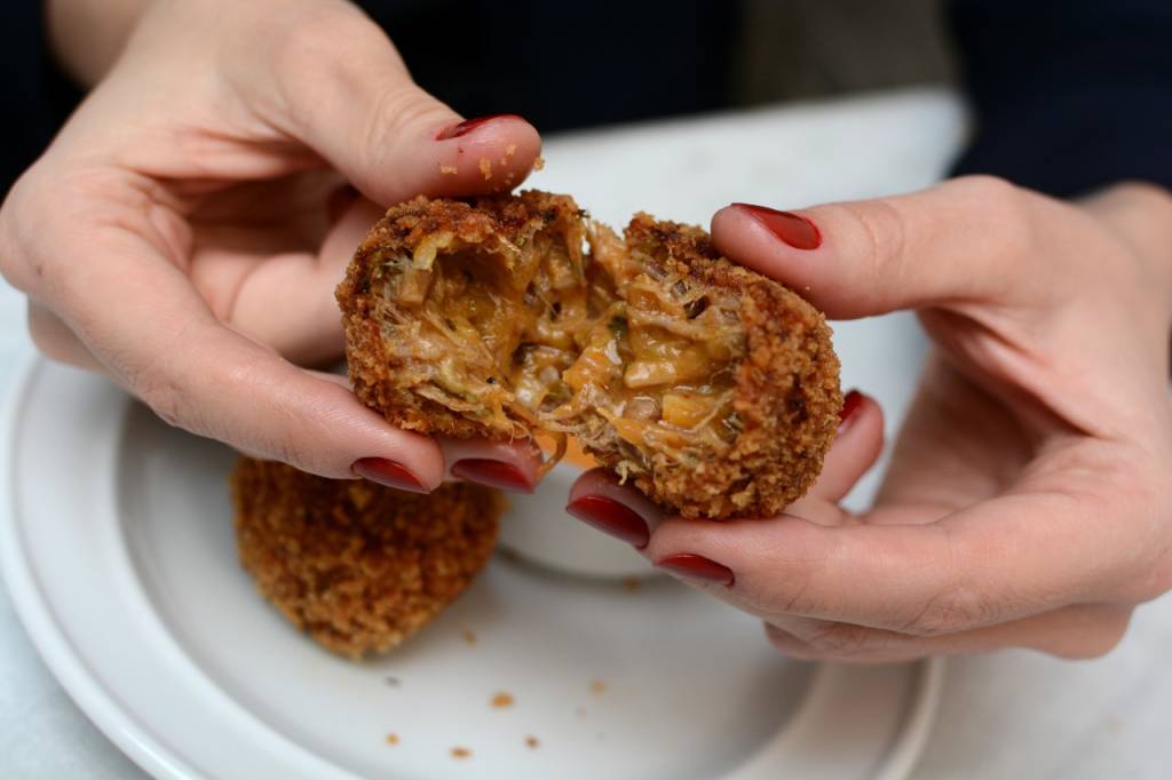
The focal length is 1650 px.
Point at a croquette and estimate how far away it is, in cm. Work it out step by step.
Position in the image: (594, 349)
Edges: (348, 272), (837, 420)
Apparent span = sqrt((837 - 348)^2 + (420 - 272)^2) = 511 px
Physical span: about 8.3 cm
Depth = focal length * physical span / apparent span = 1650 * 8.3 / 511 = 26.8 cm
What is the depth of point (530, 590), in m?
0.353
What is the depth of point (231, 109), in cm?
30.3
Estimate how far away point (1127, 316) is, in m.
0.311
